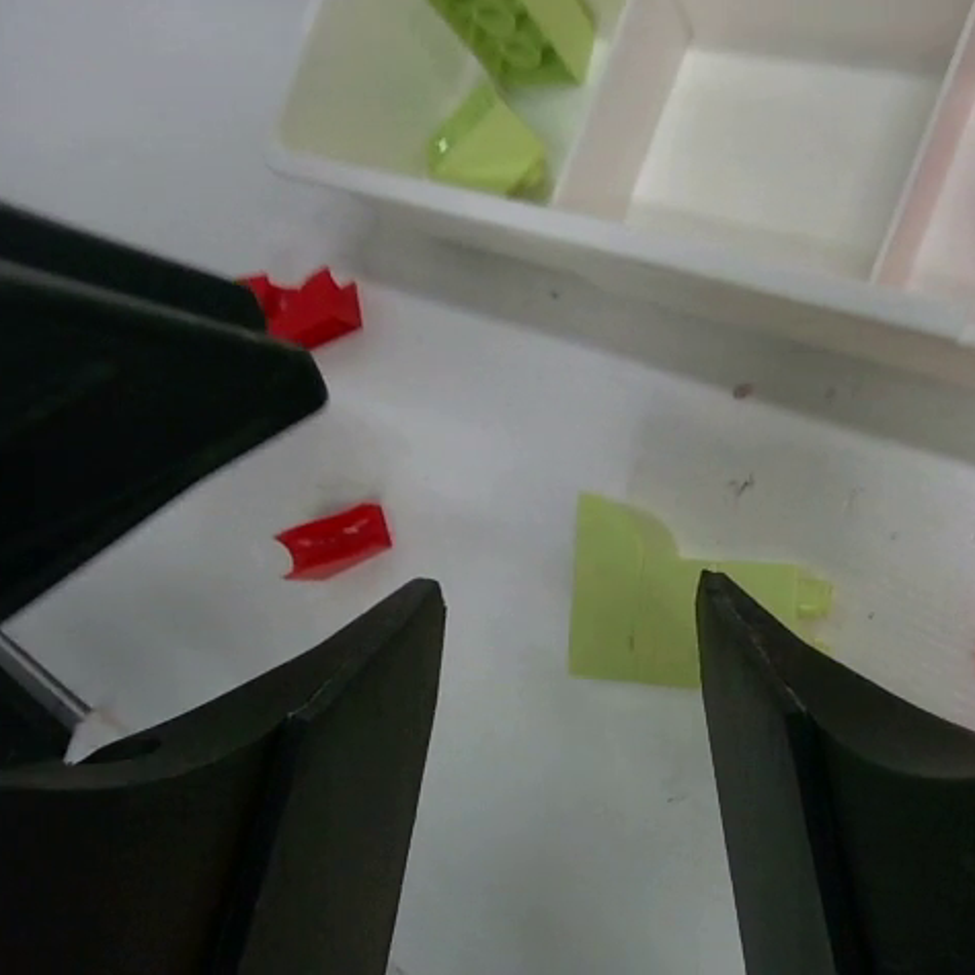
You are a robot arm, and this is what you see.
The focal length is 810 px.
> If this photo were mirrored left-to-right, would the yellow-green lego located at (532, 35) then appear to the left of the small red lego located at (327, 544)? Format: JSON
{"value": "yes"}
> Moving the small red lego located at (327, 544) away from the photo's centre by pushing: which side is the pusher on, left or right? Format: JSON
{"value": "right"}
> Which of the yellow-green lego located at (532, 35) or the small red lego located at (327, 544) survives longer if the picture is cropped upward from its bottom? Format: JSON
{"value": "the yellow-green lego"}
> To retreat from the white tray located at (783, 163), should a gripper at the image's centre head right or left in the picture? Format: JSON
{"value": "left"}
